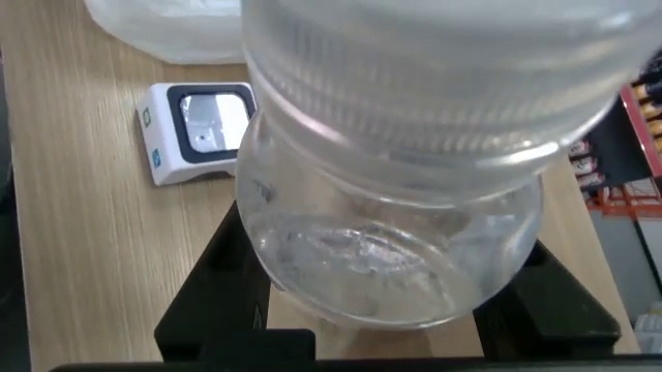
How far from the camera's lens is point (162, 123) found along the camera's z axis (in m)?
0.331

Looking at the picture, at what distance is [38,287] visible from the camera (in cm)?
28.1

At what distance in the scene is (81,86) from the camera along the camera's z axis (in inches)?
13.63

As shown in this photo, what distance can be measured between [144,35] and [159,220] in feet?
0.626

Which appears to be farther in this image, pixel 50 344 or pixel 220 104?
pixel 220 104

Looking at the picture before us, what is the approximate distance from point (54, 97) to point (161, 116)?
4.16 inches

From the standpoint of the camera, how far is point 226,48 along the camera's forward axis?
39.7 cm

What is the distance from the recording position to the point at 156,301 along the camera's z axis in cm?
33.3

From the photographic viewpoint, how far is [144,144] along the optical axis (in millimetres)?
367

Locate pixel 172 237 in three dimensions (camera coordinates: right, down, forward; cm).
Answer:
(-17.0, 5.6, 36.0)

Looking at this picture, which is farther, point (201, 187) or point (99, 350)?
point (201, 187)

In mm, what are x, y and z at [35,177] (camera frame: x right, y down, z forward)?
(-265, -7, 300)

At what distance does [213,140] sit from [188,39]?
0.371ft

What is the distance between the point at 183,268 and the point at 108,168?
0.415ft

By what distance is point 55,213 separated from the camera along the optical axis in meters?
0.302

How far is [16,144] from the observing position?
299 mm
